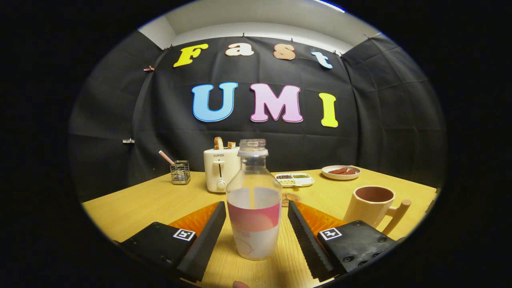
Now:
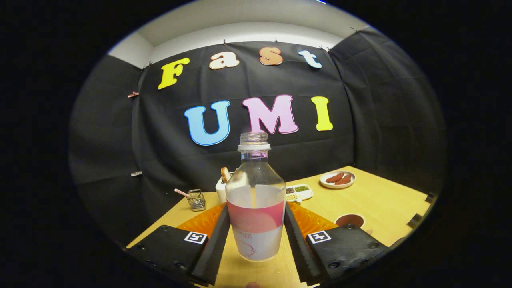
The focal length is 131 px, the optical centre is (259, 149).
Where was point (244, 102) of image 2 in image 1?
[252, 86]
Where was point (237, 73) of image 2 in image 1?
[250, 61]
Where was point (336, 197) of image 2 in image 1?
[338, 186]
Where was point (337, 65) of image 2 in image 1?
[347, 69]
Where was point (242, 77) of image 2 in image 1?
[254, 65]
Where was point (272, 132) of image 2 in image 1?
[275, 118]
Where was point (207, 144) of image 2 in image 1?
[208, 120]
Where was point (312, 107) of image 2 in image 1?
[319, 102]
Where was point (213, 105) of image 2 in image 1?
[221, 85]
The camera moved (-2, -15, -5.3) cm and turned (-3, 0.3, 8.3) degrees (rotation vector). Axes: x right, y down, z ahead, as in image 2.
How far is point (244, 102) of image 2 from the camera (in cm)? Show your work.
Same point in image 1: (252, 86)
Lens distortion: too large to triangulate
Depth ≈ 78.4 cm
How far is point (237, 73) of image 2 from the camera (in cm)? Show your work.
Same point in image 1: (250, 61)
Lens distortion: too large to triangulate
Depth ≈ 76.9 cm
